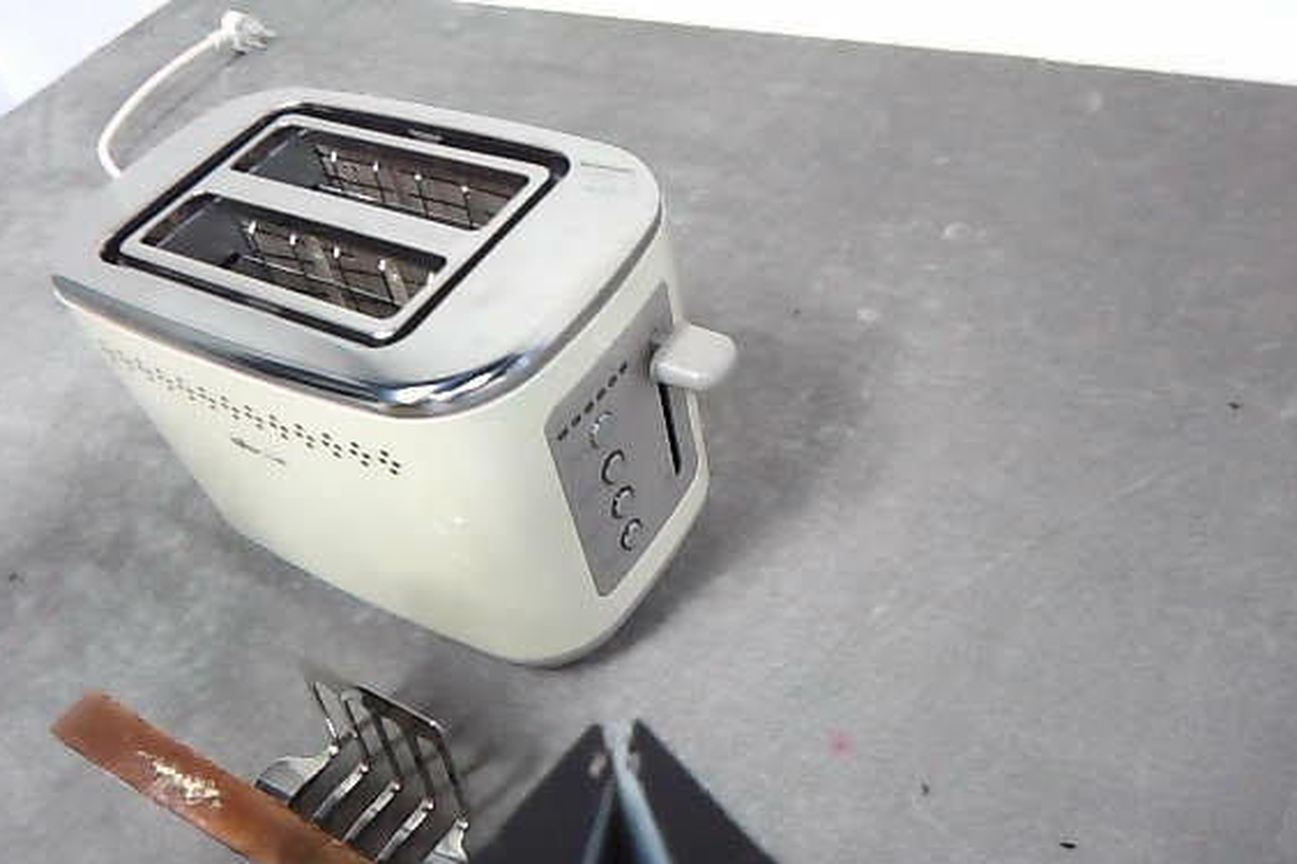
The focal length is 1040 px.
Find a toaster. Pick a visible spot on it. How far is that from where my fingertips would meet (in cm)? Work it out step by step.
Where the fingertips would meet: pixel (625, 799), depth: about 12.3 cm
Toaster: pixel (397, 323), depth: about 35.2 cm
Forward = object depth - fingertip depth = 35.2 - 12.3 = 22.9 cm
Right of the fingertips: about -7.5 cm
Down from the fingertips: about -10.6 cm
Distance = sqrt(forward^2 + right^2 + down^2) = sqrt(22.9^2 + (-7.5)^2 + (-10.6)^2) = 26.3 cm
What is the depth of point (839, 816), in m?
0.404
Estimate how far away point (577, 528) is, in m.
0.397
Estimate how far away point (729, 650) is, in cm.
46.0
